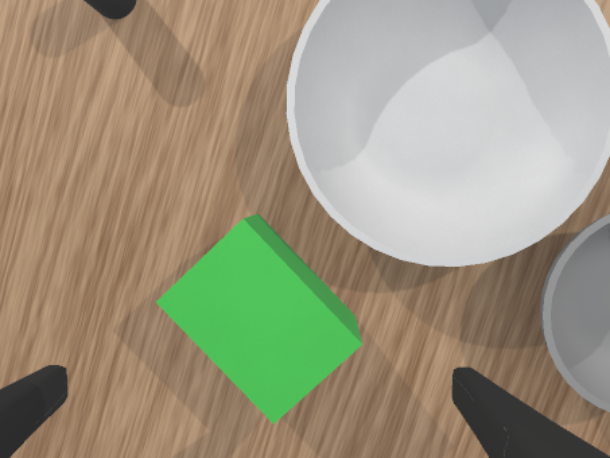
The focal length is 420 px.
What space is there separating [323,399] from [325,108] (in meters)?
0.130

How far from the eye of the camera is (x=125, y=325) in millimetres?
197

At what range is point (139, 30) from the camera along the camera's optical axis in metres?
0.185

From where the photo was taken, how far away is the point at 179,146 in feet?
0.620

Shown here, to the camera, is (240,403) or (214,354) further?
(240,403)

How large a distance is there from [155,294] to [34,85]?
0.108 metres

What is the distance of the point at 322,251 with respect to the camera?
190 millimetres

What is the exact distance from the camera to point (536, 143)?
0.571ft

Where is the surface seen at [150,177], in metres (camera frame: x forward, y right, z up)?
(0.191, -0.069, 0.023)

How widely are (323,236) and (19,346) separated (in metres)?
0.152

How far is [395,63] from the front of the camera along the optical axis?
0.584ft

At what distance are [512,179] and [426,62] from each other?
61 millimetres

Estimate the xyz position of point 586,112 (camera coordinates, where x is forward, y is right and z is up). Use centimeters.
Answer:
(16.2, 10.8, 4.5)

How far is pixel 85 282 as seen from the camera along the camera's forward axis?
196 mm

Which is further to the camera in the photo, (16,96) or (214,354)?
(16,96)

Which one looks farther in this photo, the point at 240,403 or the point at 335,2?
the point at 240,403

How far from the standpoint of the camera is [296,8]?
182mm
